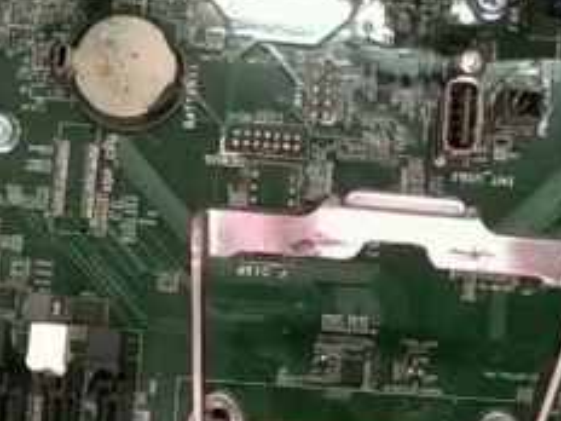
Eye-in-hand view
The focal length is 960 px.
Am I right that the coin battery at [119, 66] is wider than 1 centimetre? Yes or no? Answer: Yes.
